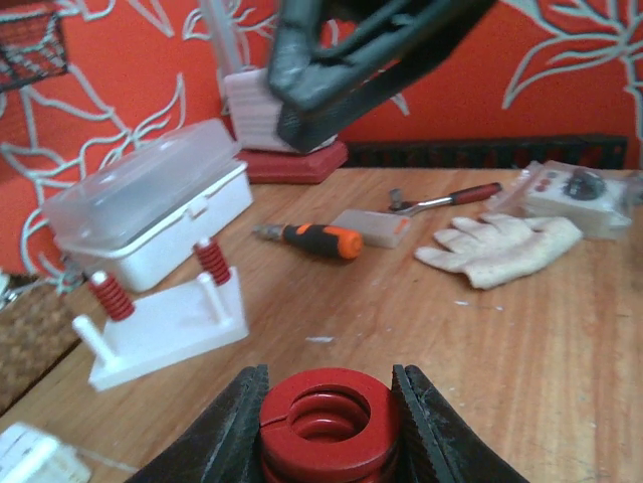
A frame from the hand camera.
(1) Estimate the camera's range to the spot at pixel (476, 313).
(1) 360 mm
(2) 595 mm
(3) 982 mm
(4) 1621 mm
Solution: (1)
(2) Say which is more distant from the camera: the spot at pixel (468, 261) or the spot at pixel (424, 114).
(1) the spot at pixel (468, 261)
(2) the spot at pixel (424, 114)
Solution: (2)
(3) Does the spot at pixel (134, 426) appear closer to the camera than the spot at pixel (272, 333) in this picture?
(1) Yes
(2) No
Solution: (1)
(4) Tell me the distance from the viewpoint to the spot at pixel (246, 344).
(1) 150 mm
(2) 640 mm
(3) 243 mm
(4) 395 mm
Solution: (4)
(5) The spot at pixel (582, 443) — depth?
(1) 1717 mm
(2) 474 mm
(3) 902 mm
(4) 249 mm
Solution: (4)
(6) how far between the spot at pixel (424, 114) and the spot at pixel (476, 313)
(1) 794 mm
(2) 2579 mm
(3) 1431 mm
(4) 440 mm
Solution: (4)
